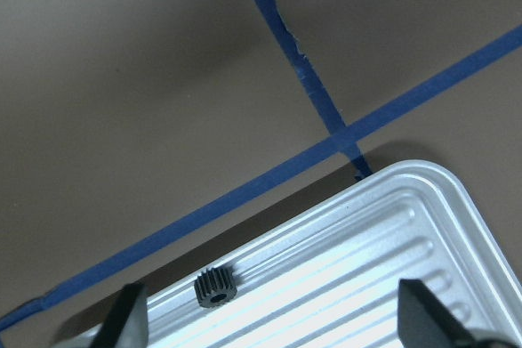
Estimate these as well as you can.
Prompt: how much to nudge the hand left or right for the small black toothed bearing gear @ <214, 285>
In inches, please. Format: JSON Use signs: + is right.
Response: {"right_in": -1.0}

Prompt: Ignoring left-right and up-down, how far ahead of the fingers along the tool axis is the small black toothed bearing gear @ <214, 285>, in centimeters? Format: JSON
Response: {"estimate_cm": 5.6}

